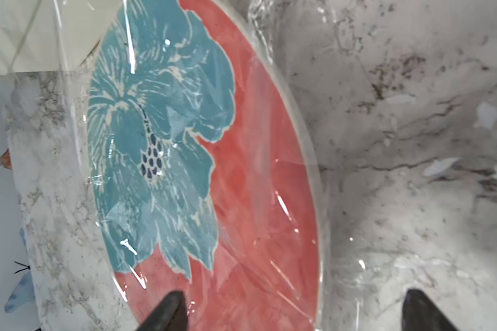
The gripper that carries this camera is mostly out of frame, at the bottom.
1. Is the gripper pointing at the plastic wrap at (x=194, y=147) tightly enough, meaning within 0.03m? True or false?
false
